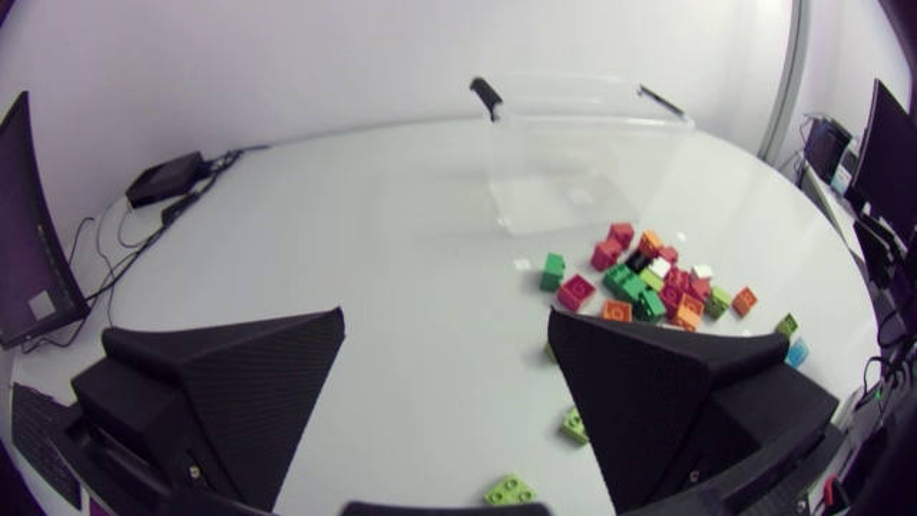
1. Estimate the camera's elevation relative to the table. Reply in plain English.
The camera is 30.0 centimeters above the table.
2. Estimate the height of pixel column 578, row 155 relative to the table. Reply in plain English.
Measured up from the table, pixel column 578, row 155 is at 13.0 centimeters.
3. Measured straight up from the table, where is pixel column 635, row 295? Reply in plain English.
Pixel column 635, row 295 is 3.1 centimeters above the table.
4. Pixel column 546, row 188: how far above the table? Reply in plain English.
Relative to the table, the height of pixel column 546, row 188 is 8.4 centimeters.
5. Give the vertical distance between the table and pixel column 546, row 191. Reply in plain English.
Measured up from the table, pixel column 546, row 191 is at 7.8 centimeters.
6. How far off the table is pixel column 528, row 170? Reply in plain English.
Measured up from the table, pixel column 528, row 170 is at 11.3 centimeters.
